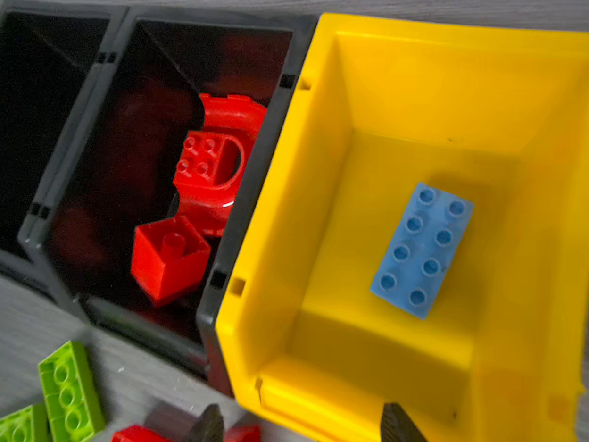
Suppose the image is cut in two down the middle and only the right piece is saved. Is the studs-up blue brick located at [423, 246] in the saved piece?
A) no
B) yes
B)
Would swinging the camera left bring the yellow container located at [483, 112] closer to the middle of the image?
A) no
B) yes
A)
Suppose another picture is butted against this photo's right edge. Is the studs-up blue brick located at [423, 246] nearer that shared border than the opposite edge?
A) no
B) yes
B)
